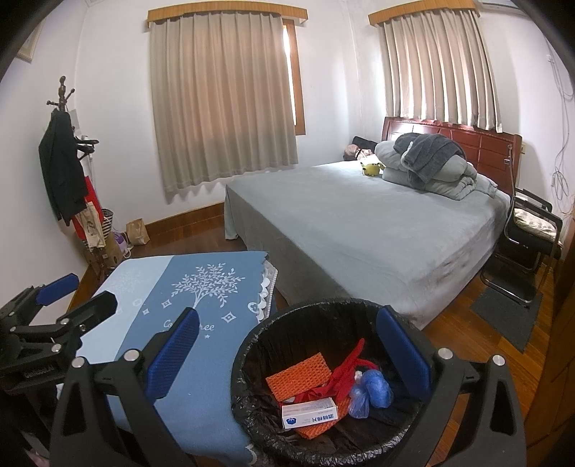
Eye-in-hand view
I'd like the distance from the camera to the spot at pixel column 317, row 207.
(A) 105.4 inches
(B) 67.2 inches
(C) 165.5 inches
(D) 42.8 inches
D
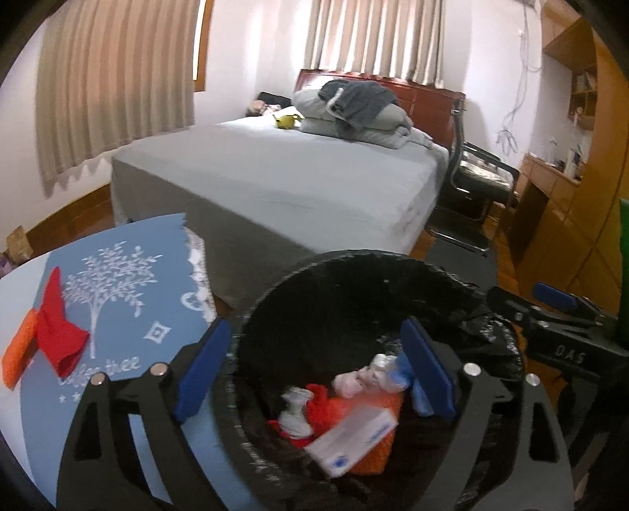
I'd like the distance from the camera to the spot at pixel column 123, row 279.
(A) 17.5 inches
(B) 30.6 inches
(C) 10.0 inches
C
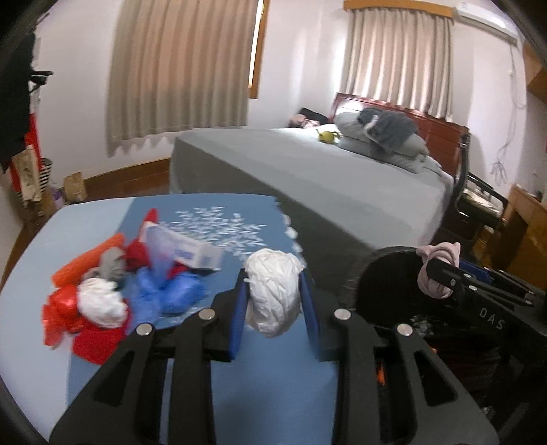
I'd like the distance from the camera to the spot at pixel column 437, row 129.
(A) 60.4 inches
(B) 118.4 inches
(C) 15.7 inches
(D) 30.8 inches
A
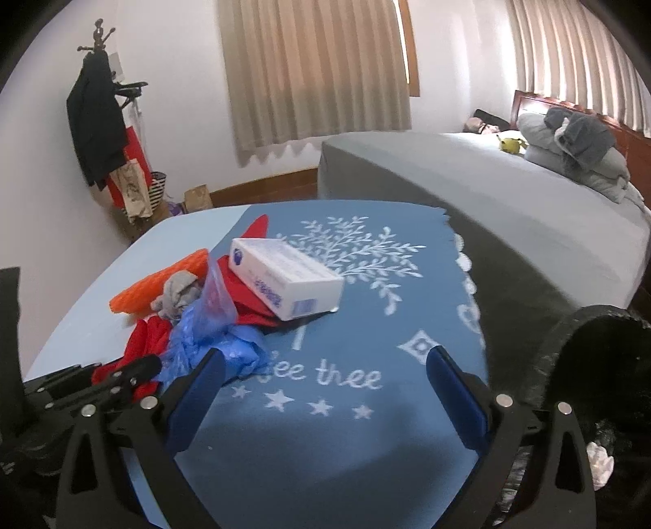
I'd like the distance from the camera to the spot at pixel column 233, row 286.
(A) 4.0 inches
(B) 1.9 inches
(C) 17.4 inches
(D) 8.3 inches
D
